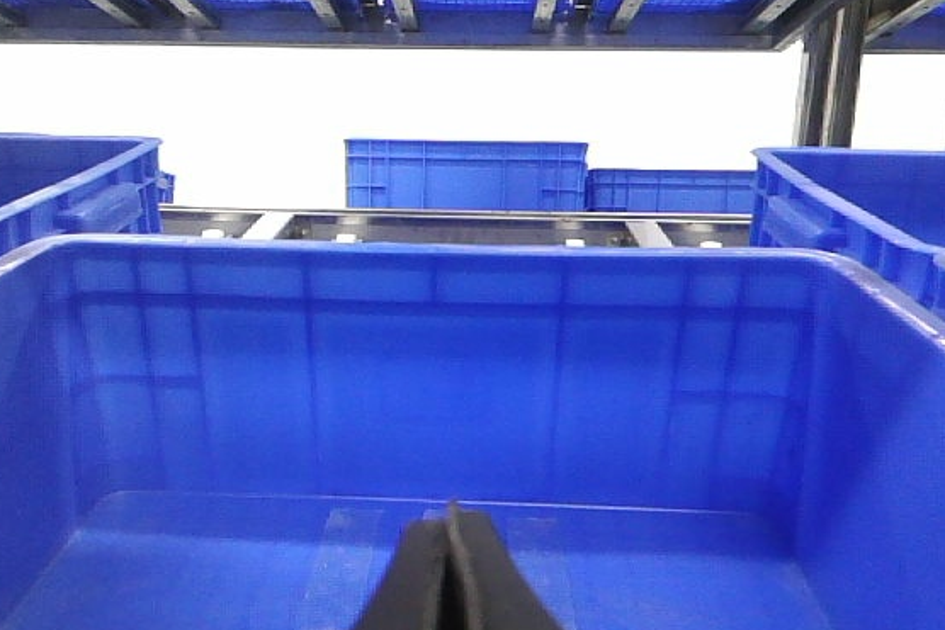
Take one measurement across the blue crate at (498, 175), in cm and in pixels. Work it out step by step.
True size ≈ 42.4 cm
Edges: (347, 173), (583, 177)
Size in the image = sqrt((583 - 347)^2 + (177 - 173)^2) = 236 px
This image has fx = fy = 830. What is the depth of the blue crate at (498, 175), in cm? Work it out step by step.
Distance from the camera = focal length * true size / size in the image = 830 * 42.4 / 236 = 149.1 cm
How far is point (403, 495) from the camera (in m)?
0.51
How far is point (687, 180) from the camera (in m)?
1.83
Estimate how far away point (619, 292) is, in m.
0.45
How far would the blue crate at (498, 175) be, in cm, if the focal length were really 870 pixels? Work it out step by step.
Distance from the camera = focal length * true size / size in the image = 870 * 42.4 / 236 = 156.3 cm
